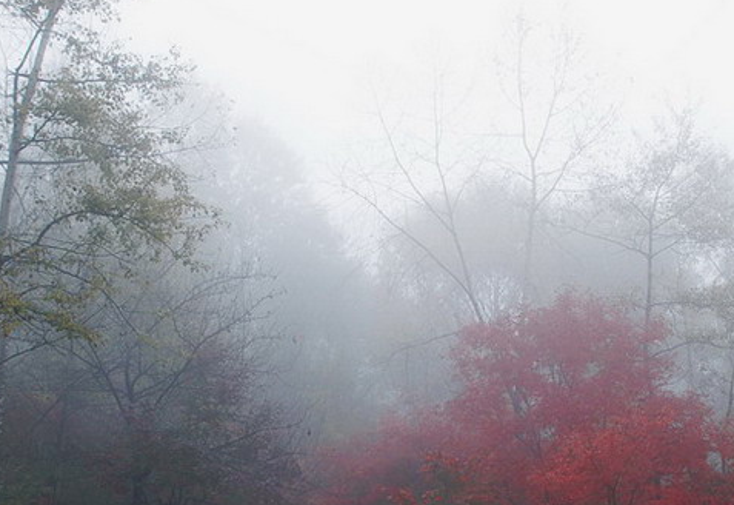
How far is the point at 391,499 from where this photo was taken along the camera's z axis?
14.6 meters

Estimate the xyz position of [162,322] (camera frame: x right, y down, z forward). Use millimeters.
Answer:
(-3859, 1372, 16182)

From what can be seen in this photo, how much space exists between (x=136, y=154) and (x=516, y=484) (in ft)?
23.8

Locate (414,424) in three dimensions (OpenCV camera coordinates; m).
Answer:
(0.93, 3.30, 15.70)

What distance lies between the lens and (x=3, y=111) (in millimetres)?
10777

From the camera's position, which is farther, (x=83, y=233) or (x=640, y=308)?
(x=640, y=308)

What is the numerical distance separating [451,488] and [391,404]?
7.07 meters

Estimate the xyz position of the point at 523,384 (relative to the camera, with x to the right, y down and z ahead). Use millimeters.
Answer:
(2644, 2212, 13693)

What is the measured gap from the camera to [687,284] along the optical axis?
18.7 metres

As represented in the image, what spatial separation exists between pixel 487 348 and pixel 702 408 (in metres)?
3.75

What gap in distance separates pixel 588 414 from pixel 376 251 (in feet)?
30.4

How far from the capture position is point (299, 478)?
15019mm

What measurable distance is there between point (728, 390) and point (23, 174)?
48.9 feet

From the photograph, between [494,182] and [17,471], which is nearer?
[17,471]

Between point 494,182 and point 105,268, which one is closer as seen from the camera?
point 105,268

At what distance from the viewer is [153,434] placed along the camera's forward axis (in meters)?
14.1

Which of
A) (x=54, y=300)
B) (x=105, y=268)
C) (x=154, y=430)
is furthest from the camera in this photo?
(x=154, y=430)

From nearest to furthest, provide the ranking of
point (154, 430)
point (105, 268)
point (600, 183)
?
point (105, 268)
point (154, 430)
point (600, 183)

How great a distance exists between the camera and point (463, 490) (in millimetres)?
13046

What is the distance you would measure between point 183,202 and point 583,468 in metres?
6.06

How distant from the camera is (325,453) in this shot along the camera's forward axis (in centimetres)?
1682

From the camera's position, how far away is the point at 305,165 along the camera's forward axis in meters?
19.6

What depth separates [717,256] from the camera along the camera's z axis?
19894mm
